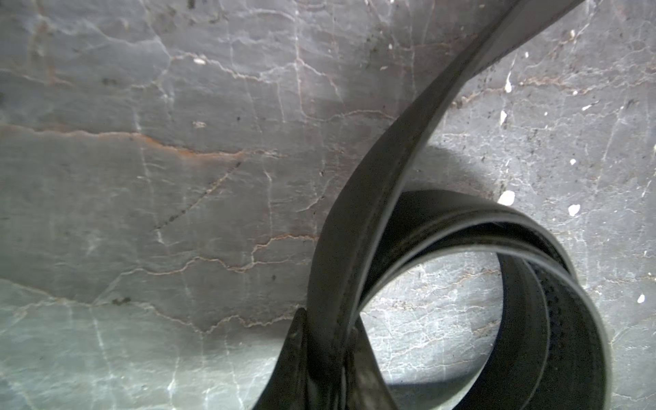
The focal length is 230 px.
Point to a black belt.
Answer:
(358,198)

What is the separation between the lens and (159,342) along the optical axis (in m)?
0.09

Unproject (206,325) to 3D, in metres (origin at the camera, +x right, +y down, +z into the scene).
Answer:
(-0.049, 0.049, 0.094)

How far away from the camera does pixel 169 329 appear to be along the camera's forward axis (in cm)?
9.1

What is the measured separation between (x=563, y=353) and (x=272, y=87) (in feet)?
0.57

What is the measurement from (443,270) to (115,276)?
0.14 metres

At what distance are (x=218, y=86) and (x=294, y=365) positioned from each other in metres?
0.09

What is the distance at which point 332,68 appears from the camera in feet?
0.28

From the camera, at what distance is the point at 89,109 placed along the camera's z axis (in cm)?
7.2

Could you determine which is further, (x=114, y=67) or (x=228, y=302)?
(x=228, y=302)

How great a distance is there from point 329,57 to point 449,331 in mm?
139

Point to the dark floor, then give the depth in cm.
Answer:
(142, 177), 7.9 cm

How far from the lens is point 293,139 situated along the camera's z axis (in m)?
0.09

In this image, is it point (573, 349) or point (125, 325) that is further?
point (573, 349)

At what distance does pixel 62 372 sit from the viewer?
3.33 inches

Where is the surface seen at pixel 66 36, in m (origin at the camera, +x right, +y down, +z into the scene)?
(-0.078, -0.045, 0.068)

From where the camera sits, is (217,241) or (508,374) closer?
(217,241)

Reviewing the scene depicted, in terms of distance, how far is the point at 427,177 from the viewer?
4.09 inches

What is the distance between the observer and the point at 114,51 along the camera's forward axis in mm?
71
